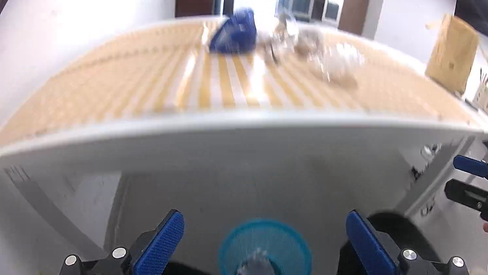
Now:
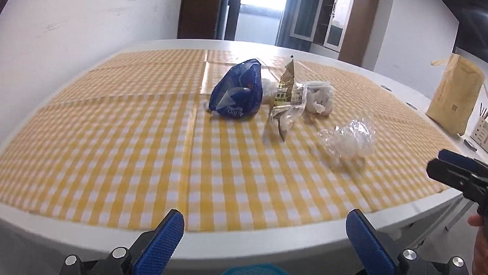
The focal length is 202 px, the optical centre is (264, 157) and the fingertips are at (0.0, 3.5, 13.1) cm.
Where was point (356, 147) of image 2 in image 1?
[345, 63]
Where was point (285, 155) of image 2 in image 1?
[281, 75]
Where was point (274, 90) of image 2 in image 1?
[268, 36]
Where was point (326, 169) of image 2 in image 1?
[320, 83]
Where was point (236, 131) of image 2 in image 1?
[234, 61]
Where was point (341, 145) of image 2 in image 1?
[331, 63]
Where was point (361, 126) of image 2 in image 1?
[349, 48]
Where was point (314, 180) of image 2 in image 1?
[309, 90]
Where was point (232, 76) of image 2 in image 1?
[229, 23]
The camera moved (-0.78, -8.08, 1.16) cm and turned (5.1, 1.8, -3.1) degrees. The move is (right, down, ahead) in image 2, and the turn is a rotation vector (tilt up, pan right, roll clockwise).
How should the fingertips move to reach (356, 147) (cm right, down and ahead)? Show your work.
Same point in image 1: (345, 63)
Lens distortion: too large to triangulate
Depth by eye ~ 23.4 cm
Right of the camera ~ 11.5 cm
Down from the camera ~ -1.2 cm
Offset = (right, down, depth) - fingertips = (11.5, -1.2, 23.4) - (0.0, 3.5, 13.1) = (11.5, -4.7, 10.3) cm
Is that point where the fingertips would close? no
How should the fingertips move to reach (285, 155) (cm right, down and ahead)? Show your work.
Same point in image 1: (281, 75)
Lens distortion: too large to triangulate
Depth by eye ~ 23.3 cm
Right of the camera ~ 2.5 cm
Down from the camera ~ -0.1 cm
Offset = (right, down, depth) - fingertips = (2.5, -0.1, 23.3) - (0.0, 3.5, 13.1) = (2.5, -3.6, 10.2) cm
Is that point where the fingertips would close? no
